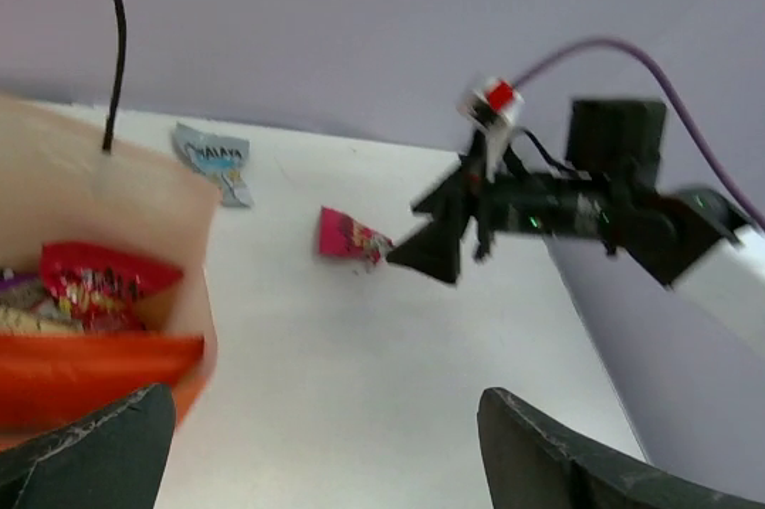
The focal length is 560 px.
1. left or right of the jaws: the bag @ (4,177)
Hmm, left.
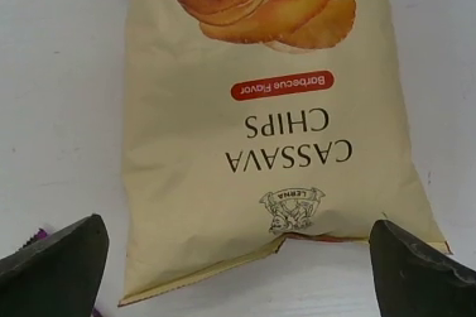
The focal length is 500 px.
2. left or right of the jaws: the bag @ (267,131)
Hmm, right.
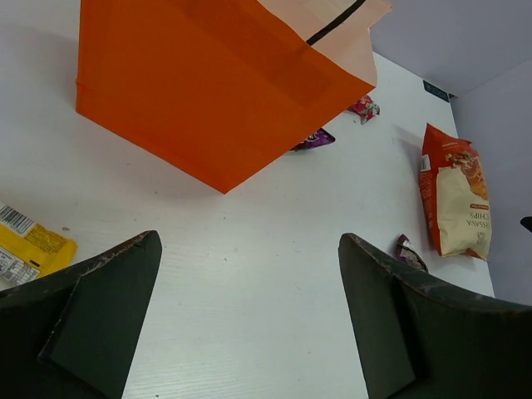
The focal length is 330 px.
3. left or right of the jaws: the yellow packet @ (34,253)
Hmm, left.
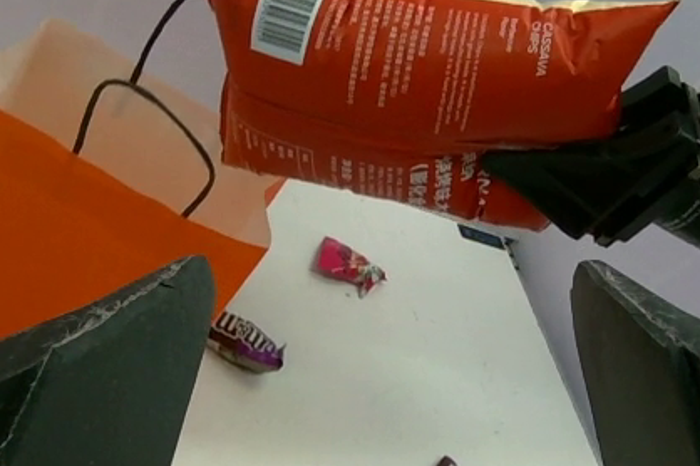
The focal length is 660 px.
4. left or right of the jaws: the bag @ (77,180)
Hmm, left.
